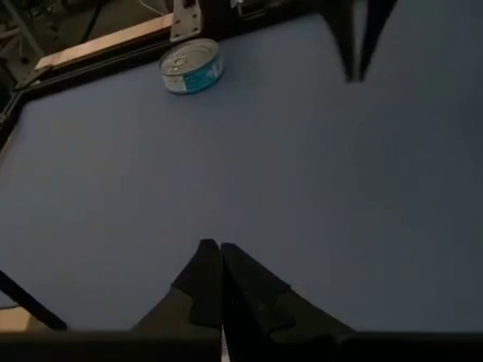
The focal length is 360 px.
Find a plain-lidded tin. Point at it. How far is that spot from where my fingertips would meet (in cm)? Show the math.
Where the fingertips would meet: pixel (226, 261), depth ≈ 11.0 cm
Plain-lidded tin: pixel (192, 63), depth ≈ 45.9 cm
Forward = object depth − fingertip depth = 45.9 − 11.0 = 34.9 cm
Right of the fingertips ≈ -1.1 cm
Down from the fingertips ≈ -19.6 cm
Straight-line distance = √(forward² + right² + down²) = √(34.9² + (-1.1)² + (-19.6)²) = 40.0 cm
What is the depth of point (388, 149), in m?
0.312
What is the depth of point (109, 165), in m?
0.425
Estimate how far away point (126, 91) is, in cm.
53.4
